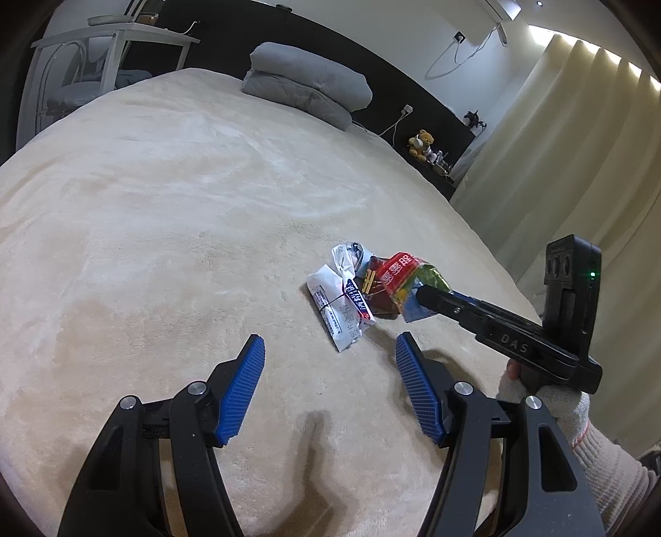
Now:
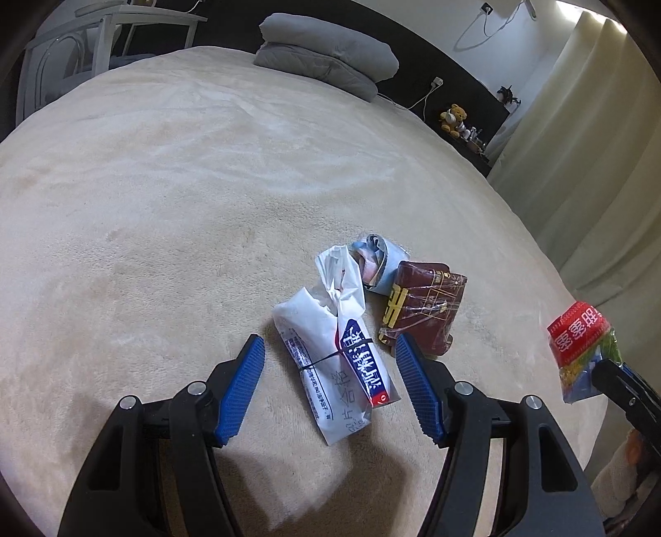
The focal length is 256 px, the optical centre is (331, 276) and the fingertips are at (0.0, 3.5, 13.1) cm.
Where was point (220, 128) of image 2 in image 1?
[244, 165]
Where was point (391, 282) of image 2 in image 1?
[366, 268]
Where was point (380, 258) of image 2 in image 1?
[359, 256]
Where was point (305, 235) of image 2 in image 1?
[313, 244]
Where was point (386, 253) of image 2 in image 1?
[362, 253]
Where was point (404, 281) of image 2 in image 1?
[373, 267]
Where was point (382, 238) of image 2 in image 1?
[361, 245]
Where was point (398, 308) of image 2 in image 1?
[370, 284]
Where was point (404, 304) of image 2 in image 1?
[372, 285]
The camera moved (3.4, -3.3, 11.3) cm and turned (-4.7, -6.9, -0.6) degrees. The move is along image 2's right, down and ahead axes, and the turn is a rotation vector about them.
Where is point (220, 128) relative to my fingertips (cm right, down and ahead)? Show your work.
Match in image 1: (244, 165)
Lens distortion: too large to triangulate
Estimated depth ~ 23.4 cm
Right of the camera ~ -12.6 cm
Down from the camera ~ -16.7 cm
From the fingertips = (right, down, depth) - fingertips = (-12.6, -16.7, 23.4) - (0.0, 3.5, 13.1) = (-12.6, -20.2, 10.3) cm
Between the fingers? no
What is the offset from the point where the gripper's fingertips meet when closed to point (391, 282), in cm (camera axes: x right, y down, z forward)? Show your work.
Match in image 1: (366, 268)
Lens distortion: small
With the camera's turn undone = (366, 268) rotated by (4.7, 6.9, 0.6) degrees = (399, 247)
Shift in y = 247 - 282 = -35 px
Pixels from centre = 247 - 276 = -29 px
Depth = (focal length * move down - pixels from centre * move ahead) / shift = (256 * (-3.3) - (-29) * 11.3) / (-35) = (-844.8 - (-327.7)) / (-35) = -517.1 / (-35) = 14.8 cm
Right of the camera = (x - centre x) * depth / focal length = (391 - 331) * 14.8 / 256 = 3.5 cm
Down from the camera = (y - centre y) * depth / focal length = (282 - 276) * 14.8 / 256 = 0.3 cm
From the fingertips = (right, down, depth) - fingertips = (3.5, 0.3, 14.8) - (0.0, 3.5, 13.1) = (3.5, -3.2, 1.7) cm
Between the fingers? no
